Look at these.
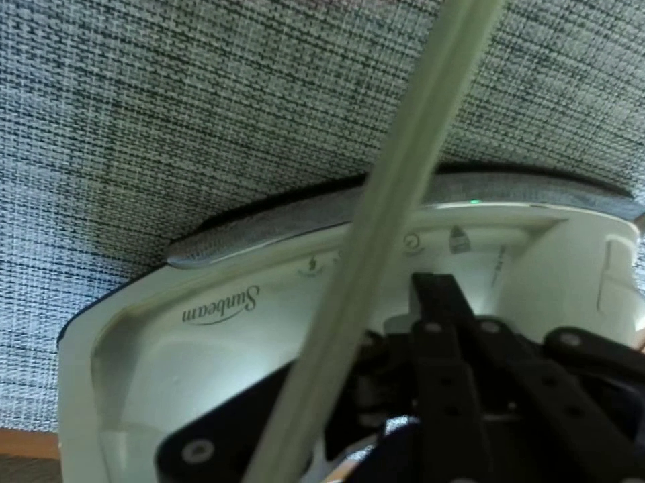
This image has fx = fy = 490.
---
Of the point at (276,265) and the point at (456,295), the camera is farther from the point at (276,265).
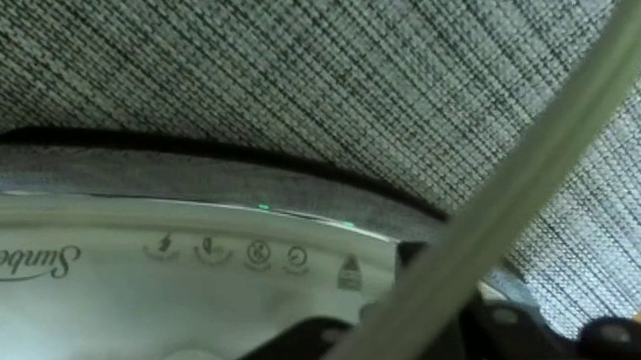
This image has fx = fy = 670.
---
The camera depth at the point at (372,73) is 0.208 m.
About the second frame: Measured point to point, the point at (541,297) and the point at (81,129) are 0.190 m apart.
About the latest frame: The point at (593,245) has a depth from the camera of 0.267 m.
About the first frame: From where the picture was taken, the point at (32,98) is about 0.179 m away.
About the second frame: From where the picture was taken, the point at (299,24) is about 0.195 m away.
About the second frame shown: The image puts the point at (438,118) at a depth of 0.222 m.
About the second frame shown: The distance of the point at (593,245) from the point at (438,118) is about 0.095 m.
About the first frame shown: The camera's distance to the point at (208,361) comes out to 0.185 m.
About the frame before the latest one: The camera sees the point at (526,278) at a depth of 0.177 m.
